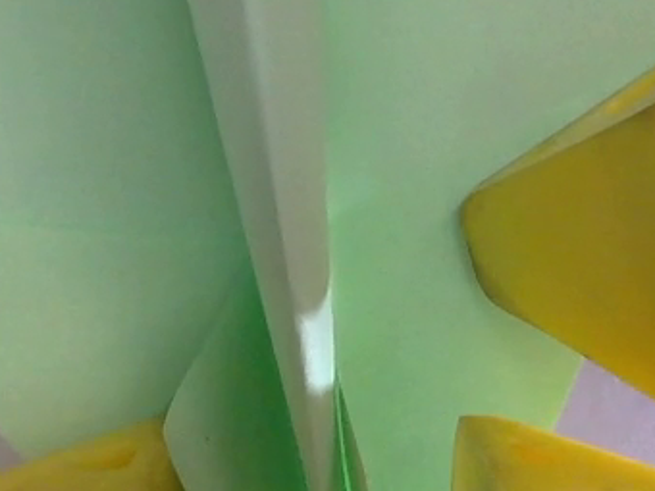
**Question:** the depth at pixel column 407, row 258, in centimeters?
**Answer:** 10.4

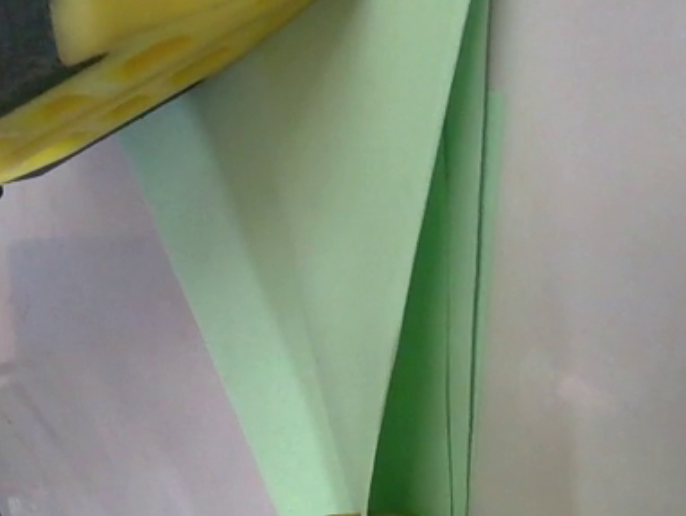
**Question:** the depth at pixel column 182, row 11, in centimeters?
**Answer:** 6.7

